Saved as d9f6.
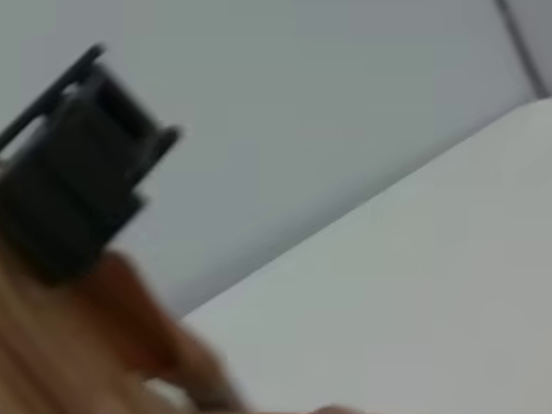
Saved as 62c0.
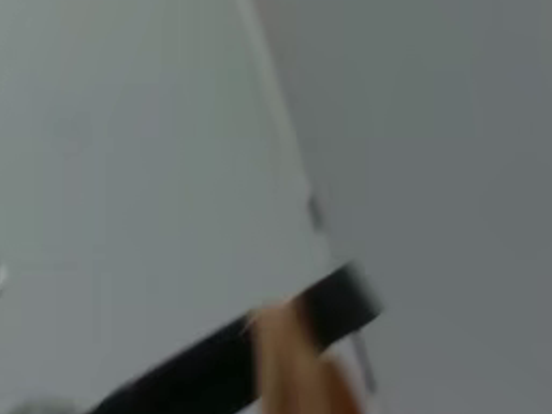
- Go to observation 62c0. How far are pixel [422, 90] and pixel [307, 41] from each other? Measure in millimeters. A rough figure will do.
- I'd say 99 mm.
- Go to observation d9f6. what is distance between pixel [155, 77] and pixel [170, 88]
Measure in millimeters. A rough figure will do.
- About 12 mm.
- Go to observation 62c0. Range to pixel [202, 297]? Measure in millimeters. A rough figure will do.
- Estimated at 961 mm.
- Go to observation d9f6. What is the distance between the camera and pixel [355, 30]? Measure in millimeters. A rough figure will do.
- Roughly 853 mm.
